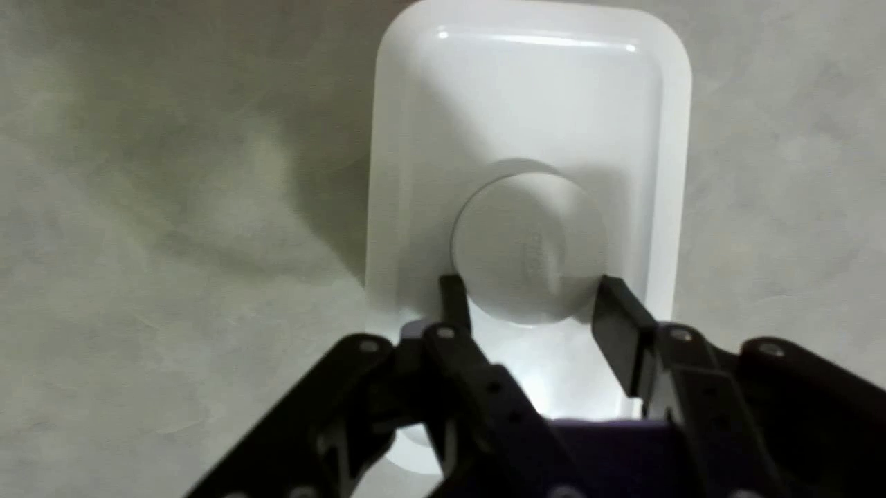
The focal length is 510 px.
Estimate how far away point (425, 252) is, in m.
0.169
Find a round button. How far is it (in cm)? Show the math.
Position in the image: (516, 236)
Edges: (498, 181), (565, 318)
Apparent size = √((565 - 498)² + (318 - 181)²) = 153 px
Real size ≈ 5.0 cm
Depth = focal length · real size / apparent size = 510 · 5.0 / 153 = 16.7 cm
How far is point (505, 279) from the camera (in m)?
0.163
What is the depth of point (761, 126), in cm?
34.3
